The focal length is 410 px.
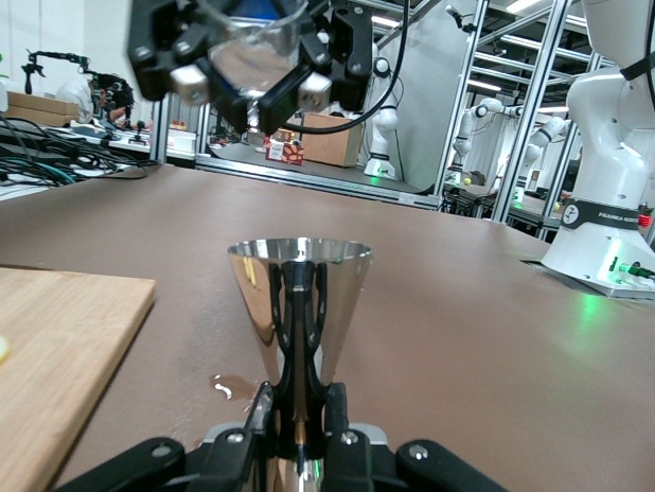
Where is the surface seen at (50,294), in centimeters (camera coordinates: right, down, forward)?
(-21.4, 3.7, 31.4)

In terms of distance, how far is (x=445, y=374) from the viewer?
343 millimetres

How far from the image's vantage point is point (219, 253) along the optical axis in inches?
21.73

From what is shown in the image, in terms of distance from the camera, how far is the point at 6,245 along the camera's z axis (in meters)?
0.441

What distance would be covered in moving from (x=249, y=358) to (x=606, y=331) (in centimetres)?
47.7

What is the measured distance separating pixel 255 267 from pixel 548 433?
279mm

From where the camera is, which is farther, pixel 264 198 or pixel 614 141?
pixel 264 198

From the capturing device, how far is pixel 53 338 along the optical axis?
258 mm

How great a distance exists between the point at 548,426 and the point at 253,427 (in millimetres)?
263

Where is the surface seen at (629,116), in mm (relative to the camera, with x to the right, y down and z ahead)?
(501, -216, 679)

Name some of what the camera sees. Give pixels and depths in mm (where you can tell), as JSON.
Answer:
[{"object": "cup", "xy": [300, 301], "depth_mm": 116}, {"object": "beaker", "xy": [253, 51]}]

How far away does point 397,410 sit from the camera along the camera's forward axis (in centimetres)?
28.3

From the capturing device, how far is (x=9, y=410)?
19.5 centimetres

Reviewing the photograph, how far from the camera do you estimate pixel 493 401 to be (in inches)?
12.46

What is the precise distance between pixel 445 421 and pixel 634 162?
699 mm

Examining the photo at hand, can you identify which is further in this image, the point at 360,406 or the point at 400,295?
the point at 400,295

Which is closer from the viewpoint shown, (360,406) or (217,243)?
(360,406)

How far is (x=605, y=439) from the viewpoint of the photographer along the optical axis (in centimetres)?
29.5
